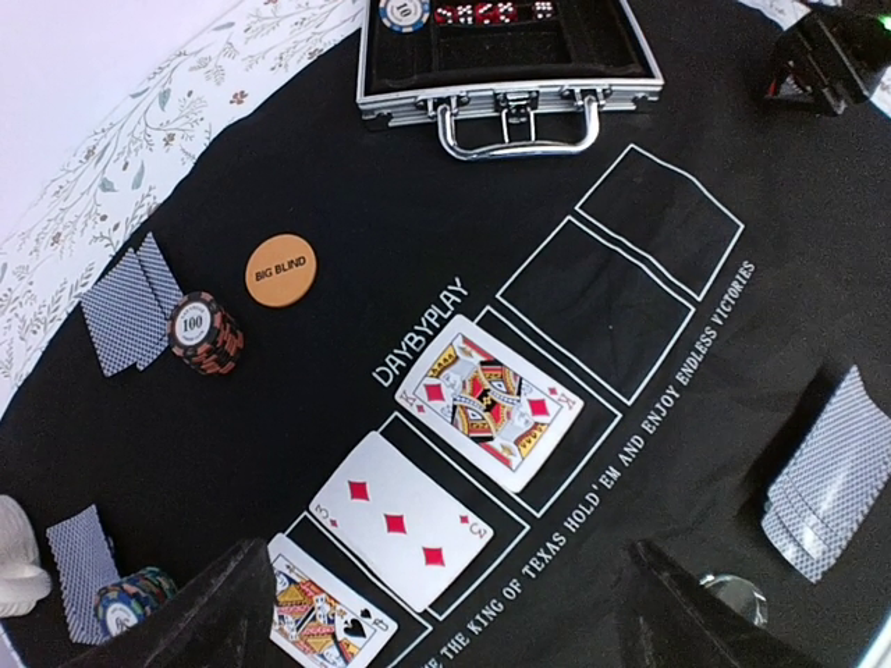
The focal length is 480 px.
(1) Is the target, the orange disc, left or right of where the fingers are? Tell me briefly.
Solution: Confirmed: left.
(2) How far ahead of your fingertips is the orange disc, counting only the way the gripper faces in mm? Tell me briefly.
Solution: 206 millimeters.
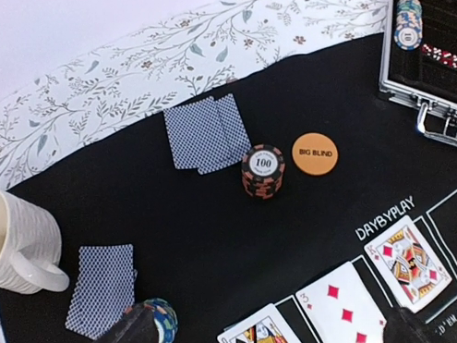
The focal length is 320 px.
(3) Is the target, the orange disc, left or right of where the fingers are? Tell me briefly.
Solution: Confirmed: right.
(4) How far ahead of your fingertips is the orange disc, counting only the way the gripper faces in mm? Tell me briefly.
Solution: 243 millimeters.
